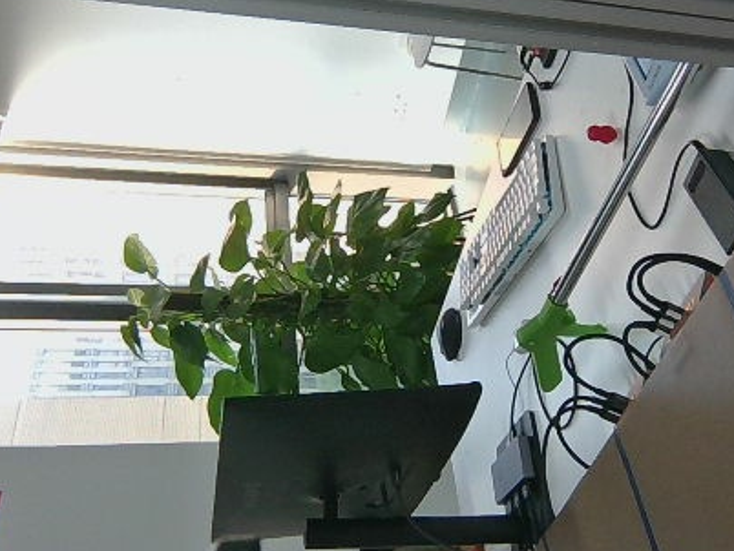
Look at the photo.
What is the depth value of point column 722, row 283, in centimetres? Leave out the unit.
66
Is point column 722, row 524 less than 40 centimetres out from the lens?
No
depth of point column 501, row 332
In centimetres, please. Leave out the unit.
140
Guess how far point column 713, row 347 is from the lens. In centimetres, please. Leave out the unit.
67
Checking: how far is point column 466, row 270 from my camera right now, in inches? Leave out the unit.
59
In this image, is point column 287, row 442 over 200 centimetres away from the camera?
No
